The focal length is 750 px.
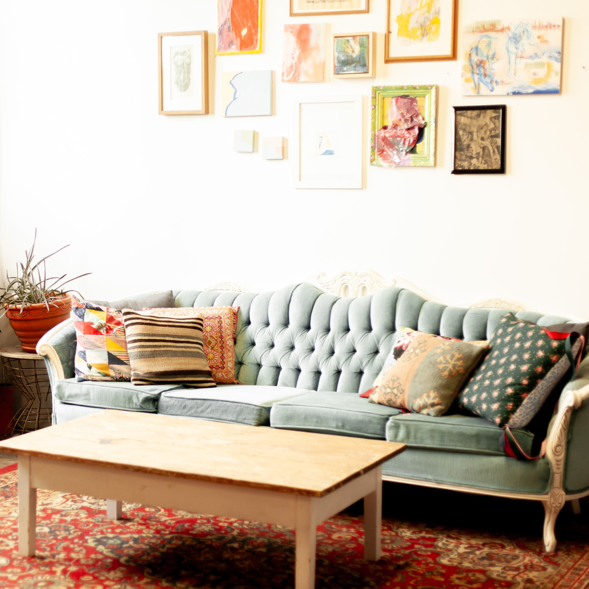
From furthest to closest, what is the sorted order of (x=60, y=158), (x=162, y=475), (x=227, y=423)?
(x=60, y=158)
(x=227, y=423)
(x=162, y=475)

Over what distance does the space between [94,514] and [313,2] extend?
2686 mm

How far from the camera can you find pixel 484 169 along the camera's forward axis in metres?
3.62

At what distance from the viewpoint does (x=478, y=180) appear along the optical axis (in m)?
3.65

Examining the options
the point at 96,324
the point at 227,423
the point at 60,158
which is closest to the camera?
the point at 227,423

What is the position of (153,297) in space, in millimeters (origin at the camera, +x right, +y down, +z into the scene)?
(-753, 18, 4033)

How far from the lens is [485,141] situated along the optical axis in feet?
11.8

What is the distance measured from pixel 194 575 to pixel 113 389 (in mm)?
1232

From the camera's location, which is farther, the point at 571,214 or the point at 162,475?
the point at 571,214

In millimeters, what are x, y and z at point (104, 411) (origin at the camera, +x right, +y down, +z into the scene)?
(-784, 481, 3097)

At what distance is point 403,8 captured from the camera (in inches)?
146

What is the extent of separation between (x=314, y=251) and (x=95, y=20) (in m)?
1.88

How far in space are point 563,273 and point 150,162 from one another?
2.31m

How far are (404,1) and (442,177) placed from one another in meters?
0.88

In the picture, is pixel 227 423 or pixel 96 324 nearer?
pixel 227 423

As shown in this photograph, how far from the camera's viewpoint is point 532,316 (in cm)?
339

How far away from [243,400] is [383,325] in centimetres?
76

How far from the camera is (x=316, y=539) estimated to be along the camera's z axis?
2860 mm

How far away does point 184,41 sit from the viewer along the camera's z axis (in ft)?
13.6

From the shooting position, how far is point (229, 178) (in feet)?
13.6

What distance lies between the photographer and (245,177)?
13.5ft

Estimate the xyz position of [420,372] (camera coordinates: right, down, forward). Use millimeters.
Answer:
(512, 318, 3075)
